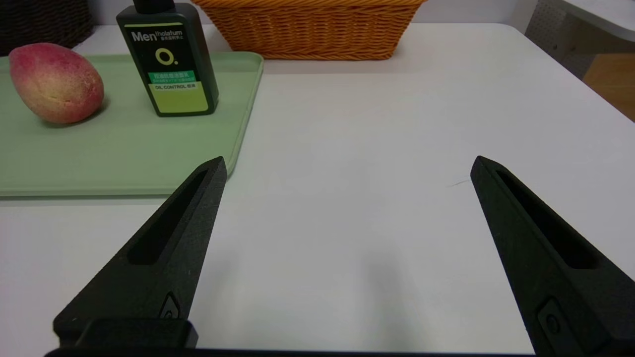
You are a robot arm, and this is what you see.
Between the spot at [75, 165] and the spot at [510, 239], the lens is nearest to the spot at [510, 239].
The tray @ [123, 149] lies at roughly 11.9in from the camera.
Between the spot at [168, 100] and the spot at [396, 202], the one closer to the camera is the spot at [396, 202].
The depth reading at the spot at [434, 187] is 10.4in.
